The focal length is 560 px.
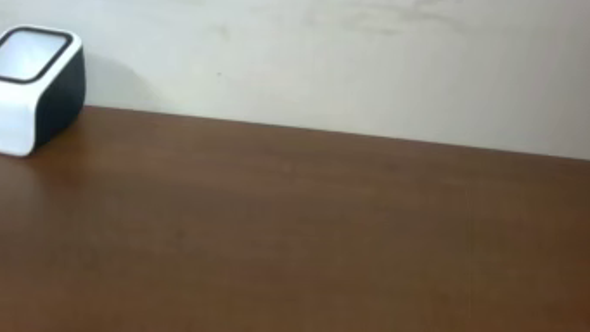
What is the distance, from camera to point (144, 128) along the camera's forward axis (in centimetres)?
58.4

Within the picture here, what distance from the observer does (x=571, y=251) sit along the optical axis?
473 mm

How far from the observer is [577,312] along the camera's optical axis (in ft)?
1.320

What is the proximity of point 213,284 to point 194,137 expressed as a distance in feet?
0.778

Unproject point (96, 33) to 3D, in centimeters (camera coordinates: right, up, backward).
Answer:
(-21.3, 14.2, -58.7)

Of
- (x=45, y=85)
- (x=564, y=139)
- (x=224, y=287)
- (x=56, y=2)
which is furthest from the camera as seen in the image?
(x=564, y=139)

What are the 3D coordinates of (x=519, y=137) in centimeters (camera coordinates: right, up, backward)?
(23.9, 3.0, -63.0)

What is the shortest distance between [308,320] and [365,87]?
0.318 metres

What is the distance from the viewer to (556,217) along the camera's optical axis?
0.521m

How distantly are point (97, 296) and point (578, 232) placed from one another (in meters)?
0.399

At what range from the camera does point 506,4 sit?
1.862 feet

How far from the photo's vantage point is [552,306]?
40.4 cm

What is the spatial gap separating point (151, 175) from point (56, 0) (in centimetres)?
23.0

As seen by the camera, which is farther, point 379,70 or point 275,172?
point 379,70

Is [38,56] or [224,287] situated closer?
[224,287]

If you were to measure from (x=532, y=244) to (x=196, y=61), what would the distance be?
36.8 cm

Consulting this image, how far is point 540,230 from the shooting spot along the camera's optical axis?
1.625 feet

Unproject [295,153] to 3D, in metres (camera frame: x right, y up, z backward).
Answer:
(-0.001, 0.013, -0.574)

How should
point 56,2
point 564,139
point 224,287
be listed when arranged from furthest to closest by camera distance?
point 564,139, point 56,2, point 224,287

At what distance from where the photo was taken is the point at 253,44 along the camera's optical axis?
59.0cm

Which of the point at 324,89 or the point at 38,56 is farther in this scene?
the point at 324,89

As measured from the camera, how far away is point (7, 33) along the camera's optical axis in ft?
1.783

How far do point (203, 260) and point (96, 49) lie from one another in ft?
1.029
